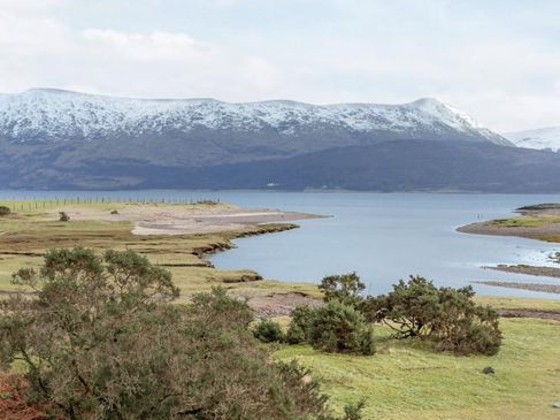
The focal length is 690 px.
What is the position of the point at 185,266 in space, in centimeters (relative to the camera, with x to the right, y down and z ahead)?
(-721, 431, 5222)

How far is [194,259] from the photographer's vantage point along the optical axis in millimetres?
57898

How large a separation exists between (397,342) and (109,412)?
1621cm

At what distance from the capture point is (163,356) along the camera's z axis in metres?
8.89

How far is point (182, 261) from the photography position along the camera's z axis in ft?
181

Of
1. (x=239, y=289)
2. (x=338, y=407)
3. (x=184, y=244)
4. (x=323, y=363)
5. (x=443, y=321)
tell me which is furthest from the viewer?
(x=184, y=244)

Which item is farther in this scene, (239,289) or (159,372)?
(239,289)

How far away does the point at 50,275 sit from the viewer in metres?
15.3

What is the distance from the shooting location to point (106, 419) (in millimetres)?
8728

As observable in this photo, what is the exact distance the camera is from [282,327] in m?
24.5

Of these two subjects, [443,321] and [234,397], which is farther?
[443,321]

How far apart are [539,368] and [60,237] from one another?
60.6 m

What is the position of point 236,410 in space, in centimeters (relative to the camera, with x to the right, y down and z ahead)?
(-56, 255, 872)

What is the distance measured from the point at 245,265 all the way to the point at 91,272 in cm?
4297

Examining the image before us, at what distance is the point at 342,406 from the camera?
50.6 ft

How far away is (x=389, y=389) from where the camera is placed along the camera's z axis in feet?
57.4

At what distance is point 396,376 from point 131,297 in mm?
8358

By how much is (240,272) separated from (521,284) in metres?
20.2

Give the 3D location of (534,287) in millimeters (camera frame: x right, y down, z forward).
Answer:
(17820, 5443, 49926)

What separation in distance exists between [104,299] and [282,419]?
584cm

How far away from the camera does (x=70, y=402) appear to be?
9079 mm

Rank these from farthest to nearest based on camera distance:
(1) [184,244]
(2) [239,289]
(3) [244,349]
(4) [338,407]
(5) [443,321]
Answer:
(1) [184,244] > (2) [239,289] > (5) [443,321] > (4) [338,407] > (3) [244,349]

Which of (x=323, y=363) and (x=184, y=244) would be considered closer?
(x=323, y=363)
